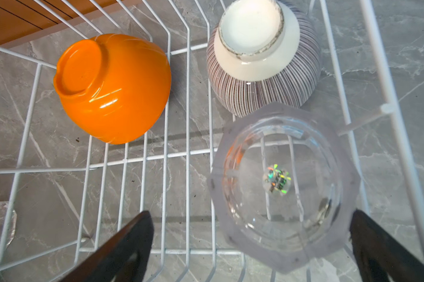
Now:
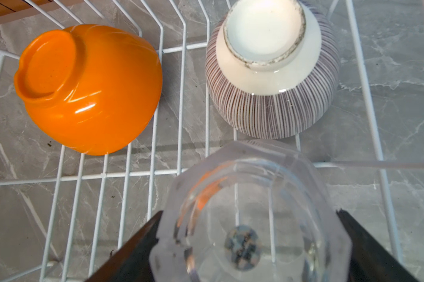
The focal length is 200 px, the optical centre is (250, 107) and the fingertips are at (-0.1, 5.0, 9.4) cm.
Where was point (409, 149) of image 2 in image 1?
[388, 124]
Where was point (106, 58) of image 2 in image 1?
[125, 60]
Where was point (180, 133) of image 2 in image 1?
[187, 122]
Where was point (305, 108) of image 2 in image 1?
[290, 91]
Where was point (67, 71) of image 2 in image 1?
[95, 72]
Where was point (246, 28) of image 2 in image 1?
[237, 27]
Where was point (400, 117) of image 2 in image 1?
[378, 97]
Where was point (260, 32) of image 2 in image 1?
[248, 29]
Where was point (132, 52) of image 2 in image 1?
[145, 55]
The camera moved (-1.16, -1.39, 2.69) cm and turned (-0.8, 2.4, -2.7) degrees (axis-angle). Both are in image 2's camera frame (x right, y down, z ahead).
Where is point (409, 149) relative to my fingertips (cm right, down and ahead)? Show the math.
In image 1: (388, 124)
Lens distortion: small
Without the rotation = (388, 124) rotated by (0.8, -2.4, 2.7) degrees = (375, 127)
Disparity in x = 375 - 409 = -34 px
Pixels from centre = 375 - 250 = 125 px
Depth = (focal length * move right - pixels from centre * move ahead) / disparity = (200 * (-1.16) - 125 * 2.69) / (-34) = (-232 - 336.25) / (-34) = -568.25 / (-34) = 16.7 cm
Right of the camera ≈ 13.3 cm
Down from the camera ≈ 3.3 cm
From the fingertips = (right, down, depth) - fingertips = (13.3, 3.3, 16.7) - (-0.1, 5.0, 9.4) = (13.4, -1.7, 7.3) cm
Between the fingers? no
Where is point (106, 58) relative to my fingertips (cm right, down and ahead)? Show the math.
In image 1: (125, 60)
Lens distortion: small
Without the rotation = (125, 60) rotated by (0.8, -2.4, 2.7) degrees = (115, 49)
Disparity in x = 115 - 106 = 9 px, too small to triangulate
Estimated depth ≈ 15.5 cm
Right of the camera ≈ -11.2 cm
Down from the camera ≈ -3.5 cm
From the fingertips = (right, down, depth) - fingertips = (-11.2, -3.5, 15.5) - (-0.1, 5.0, 9.4) = (-11.1, -8.5, 6.1) cm
Between the fingers? no
